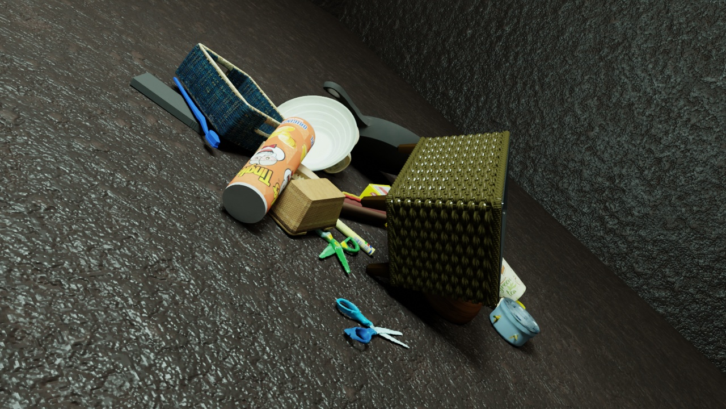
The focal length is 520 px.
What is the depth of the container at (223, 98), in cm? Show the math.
Edge pixels: (186, 56), (267, 137)
Physical span ≈ 20.0 cm
Apparent span = √((267 - 186)² + (137 - 56)²) = 115 px
Distance from the camera = focal length · physical span / apparent span = 520 · 20.0 / 115 = 90.4 cm
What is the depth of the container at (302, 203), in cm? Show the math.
Edge pixels: (269, 211), (340, 211)
Physical span ≈ 11.0 cm
Apparent span = 340 - 269 = 71 px
Distance from the camera = focal length · physical span / apparent span = 520 · 11.0 / 71 = 80.6 cm
